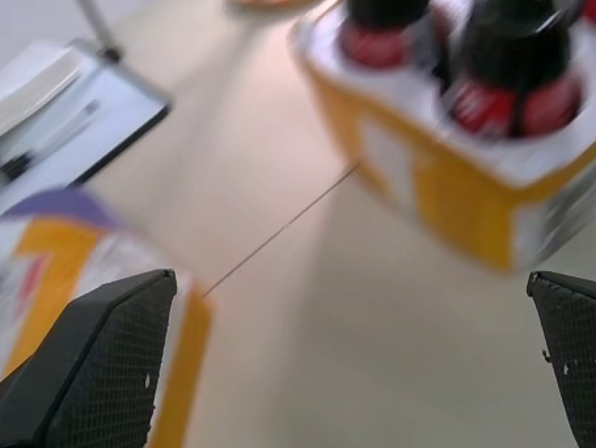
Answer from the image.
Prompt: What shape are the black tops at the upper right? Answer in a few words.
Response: Round, like short cylinders

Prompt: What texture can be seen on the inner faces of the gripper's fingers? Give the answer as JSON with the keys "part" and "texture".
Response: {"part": "inner faces of the gripper fingers", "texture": "fine grid of small raised bumps or ridges"}

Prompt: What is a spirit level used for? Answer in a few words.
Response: Checking if a surface is level

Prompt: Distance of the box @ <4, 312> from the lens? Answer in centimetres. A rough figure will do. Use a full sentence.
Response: From where the picture was taken, the box @ <4, 312> is about 24 cm away.

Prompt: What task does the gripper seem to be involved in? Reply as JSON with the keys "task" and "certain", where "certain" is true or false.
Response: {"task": "moving over a table to handle the items on it", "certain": false}

